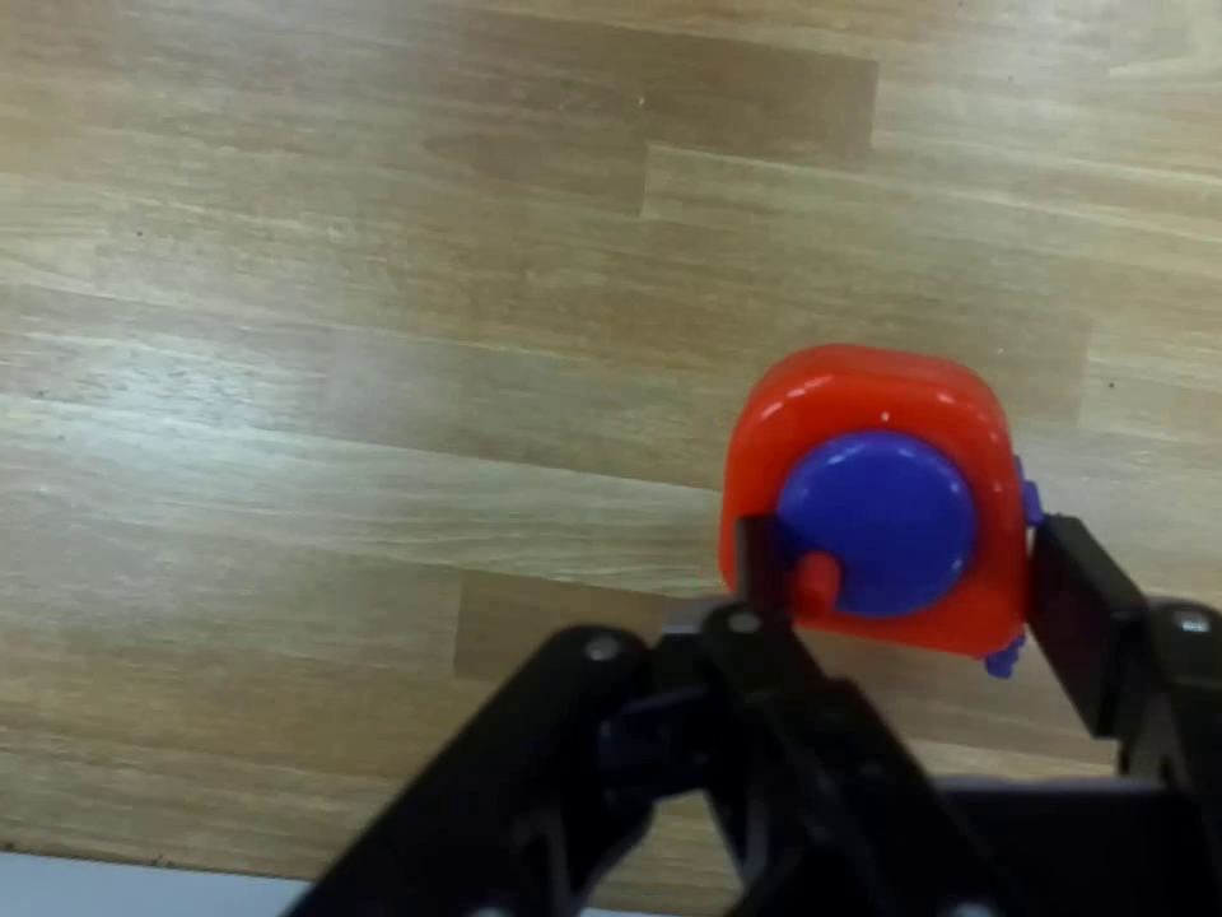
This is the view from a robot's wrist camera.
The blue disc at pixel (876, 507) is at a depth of 0.161 m.
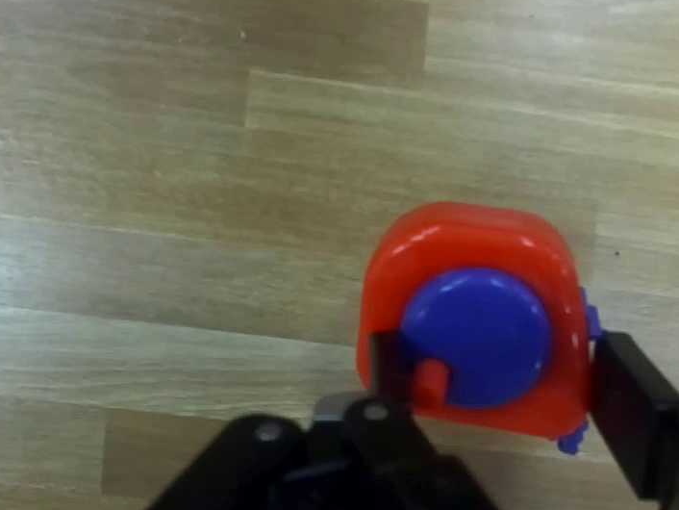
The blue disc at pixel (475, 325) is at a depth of 0.162 m.
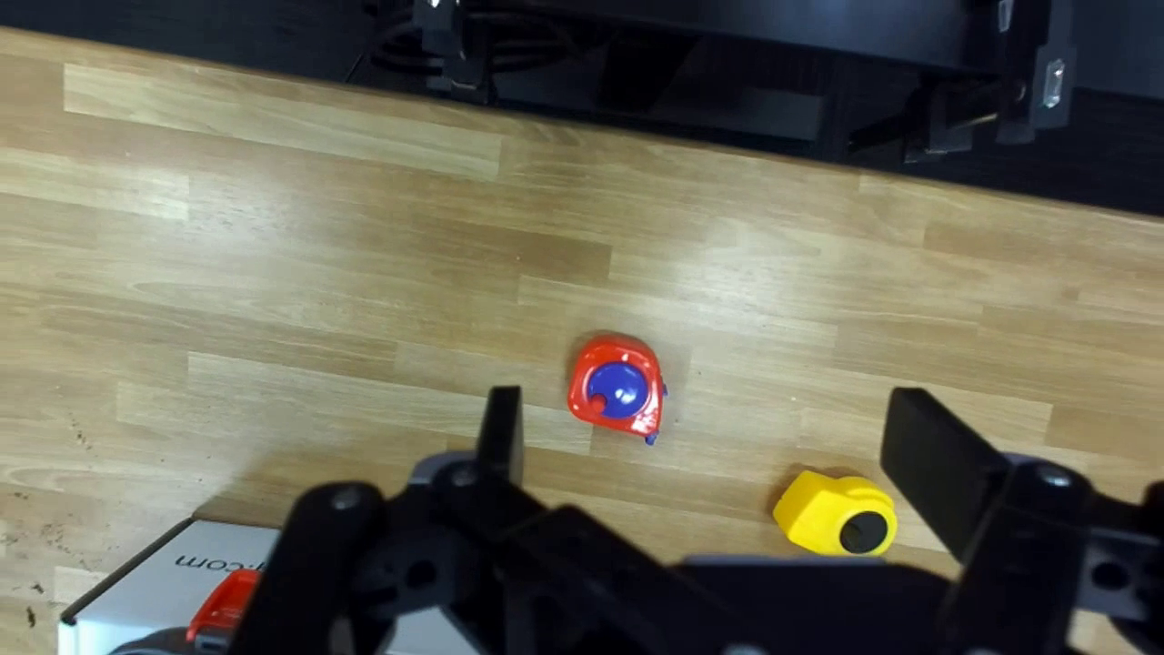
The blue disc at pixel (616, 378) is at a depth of 0.383 m.
